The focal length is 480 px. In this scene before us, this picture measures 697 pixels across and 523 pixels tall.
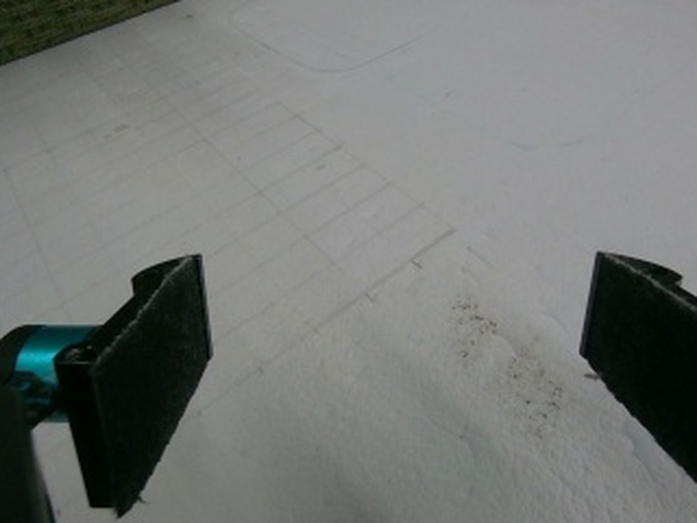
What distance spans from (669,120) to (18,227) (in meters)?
0.320

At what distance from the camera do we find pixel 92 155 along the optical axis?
0.846ft

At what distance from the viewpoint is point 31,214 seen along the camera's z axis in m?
0.231

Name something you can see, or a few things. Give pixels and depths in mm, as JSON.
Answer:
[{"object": "white mat", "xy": [493, 360], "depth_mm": 158}]

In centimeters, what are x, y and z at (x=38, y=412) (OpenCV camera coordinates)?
(-4.2, 2.0, 6.3)

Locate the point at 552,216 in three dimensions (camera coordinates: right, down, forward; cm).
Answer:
(8.5, -1.9, 19.7)

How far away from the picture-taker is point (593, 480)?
0.132m

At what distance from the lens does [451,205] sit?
0.678 feet

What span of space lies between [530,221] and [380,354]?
0.286 feet

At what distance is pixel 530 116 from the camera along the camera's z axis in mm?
242

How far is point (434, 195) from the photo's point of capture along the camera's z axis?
0.695ft

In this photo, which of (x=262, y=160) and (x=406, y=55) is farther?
(x=406, y=55)

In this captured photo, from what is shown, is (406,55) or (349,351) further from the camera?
(406,55)

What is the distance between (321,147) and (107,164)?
115 mm

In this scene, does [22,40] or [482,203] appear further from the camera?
[22,40]

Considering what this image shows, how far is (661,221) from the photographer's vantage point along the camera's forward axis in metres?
0.190

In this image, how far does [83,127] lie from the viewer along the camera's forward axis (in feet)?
0.913

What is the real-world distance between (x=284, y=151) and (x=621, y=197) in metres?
0.158
